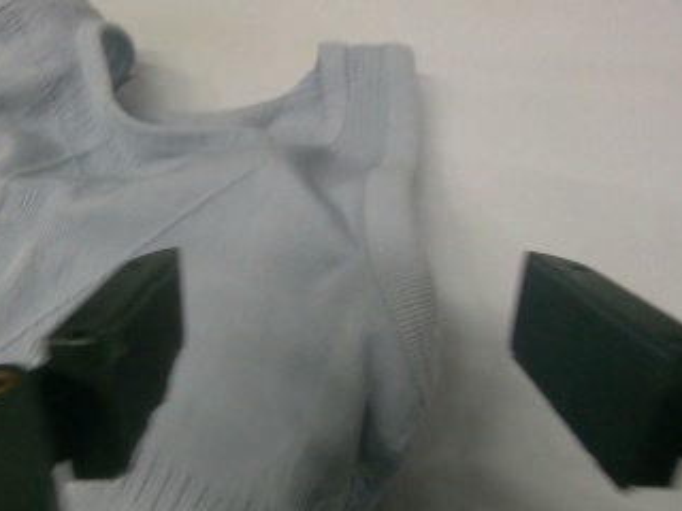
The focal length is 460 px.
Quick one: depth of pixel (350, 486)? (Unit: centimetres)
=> 12.3 cm, roughly.
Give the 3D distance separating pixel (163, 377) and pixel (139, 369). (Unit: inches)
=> It's about 0.4 in.
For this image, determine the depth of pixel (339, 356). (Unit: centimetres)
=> Maybe 13.0 cm.
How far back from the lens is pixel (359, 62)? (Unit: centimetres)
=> Depth: 23.7 cm.
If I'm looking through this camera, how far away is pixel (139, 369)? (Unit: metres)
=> The camera is 0.069 m from pixel (139, 369).
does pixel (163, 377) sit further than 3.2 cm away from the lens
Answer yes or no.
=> yes
